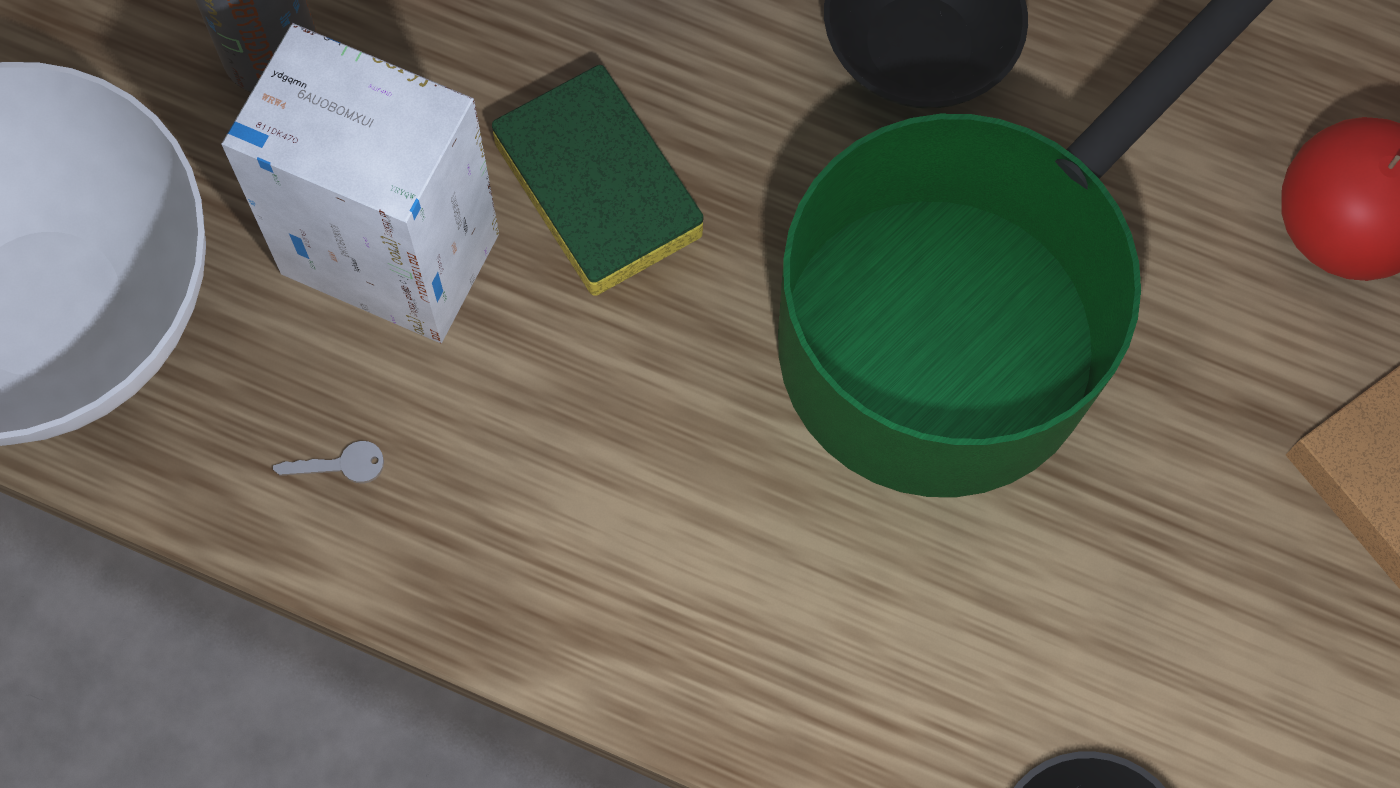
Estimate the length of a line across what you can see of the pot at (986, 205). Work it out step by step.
Actual span ≈ 15.2 cm
Opposite edges: (847, 147), (1139, 269)
Apparent span = √((1139 - 847)² + (269 - 147)²) = 316 px
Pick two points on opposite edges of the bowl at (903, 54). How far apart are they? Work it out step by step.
Actual span ≈ 9.7 cm
Opposite edges: (836, 54), (1020, 54)
Apparent span = 1020 - 836 = 184 px
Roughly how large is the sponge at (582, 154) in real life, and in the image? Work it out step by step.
Actual span ≈ 10.8 cm
Opposite edges: (544, 94), (652, 263)
Apparent span = √((652 - 544)² + (263 - 94)²) = 201 px
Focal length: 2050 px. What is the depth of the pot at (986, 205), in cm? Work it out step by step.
Distance = focal length × actual span / apparent span = 2050 × 15.2 / 316 = 98.6 cm
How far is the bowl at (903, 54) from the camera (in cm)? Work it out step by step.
Distance = focal length × actual span / apparent span = 2050 × 9.7 / 184 = 108.1 cm
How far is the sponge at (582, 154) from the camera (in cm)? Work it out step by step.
Distance = focal length × actual span / apparent span = 2050 × 10.8 / 201 = 110.1 cm
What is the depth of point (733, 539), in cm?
102.5
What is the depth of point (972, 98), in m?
1.071
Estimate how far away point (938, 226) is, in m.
1.078
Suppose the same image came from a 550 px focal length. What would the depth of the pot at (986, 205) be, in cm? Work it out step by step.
Distance = focal length × actual span / apparent span = 550 × 15.2 / 316 = 26.5 cm
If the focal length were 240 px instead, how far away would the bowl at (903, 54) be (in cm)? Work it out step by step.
Distance = focal length × actual span / apparent span = 240 × 9.7 / 184 = 12.7 cm
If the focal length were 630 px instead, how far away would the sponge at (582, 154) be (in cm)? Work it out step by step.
Distance = focal length × actual span / apparent span = 630 × 10.8 / 201 = 33.9 cm
